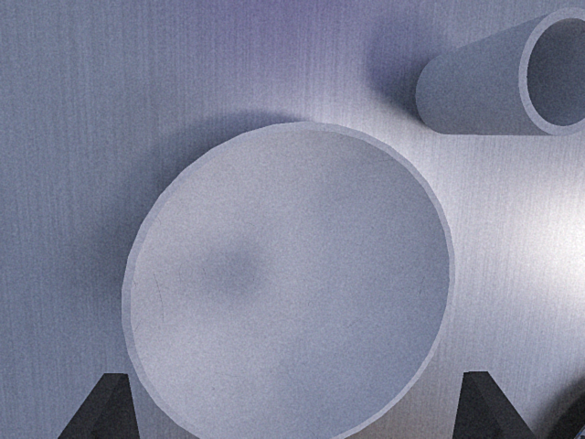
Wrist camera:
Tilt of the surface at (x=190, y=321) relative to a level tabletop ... 33 deg
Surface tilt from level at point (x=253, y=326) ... 0 deg
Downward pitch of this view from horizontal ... 71 deg
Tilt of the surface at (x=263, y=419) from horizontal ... 50 deg
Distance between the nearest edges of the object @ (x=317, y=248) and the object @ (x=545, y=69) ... 2.9 centimeters
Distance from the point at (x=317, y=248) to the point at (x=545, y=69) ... 12.1 centimeters
